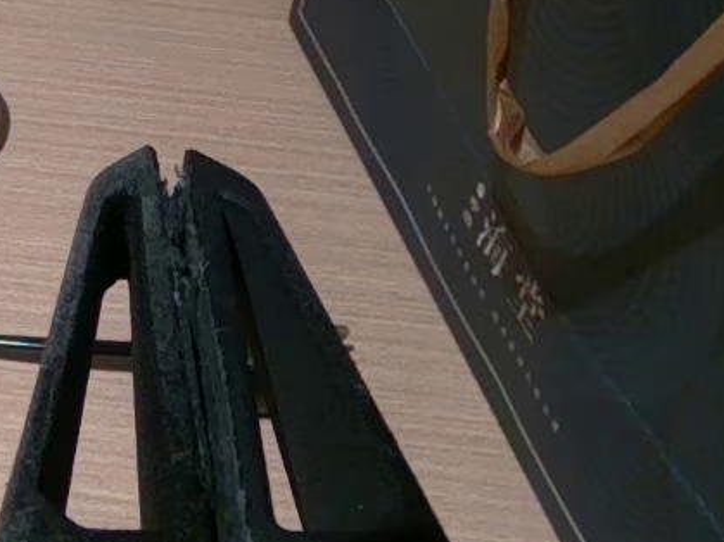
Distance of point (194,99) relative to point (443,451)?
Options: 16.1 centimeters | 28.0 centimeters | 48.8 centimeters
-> 16.1 centimeters
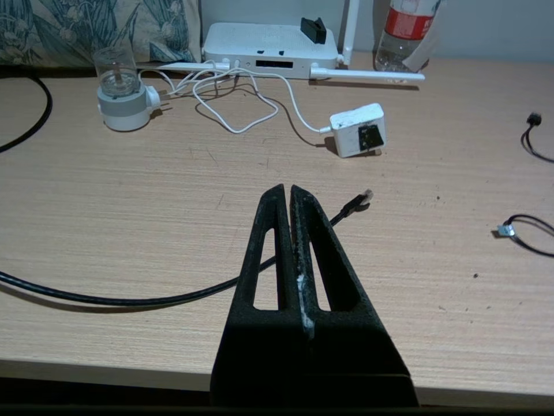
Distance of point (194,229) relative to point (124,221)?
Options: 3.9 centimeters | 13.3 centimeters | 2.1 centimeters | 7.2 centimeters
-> 7.2 centimeters
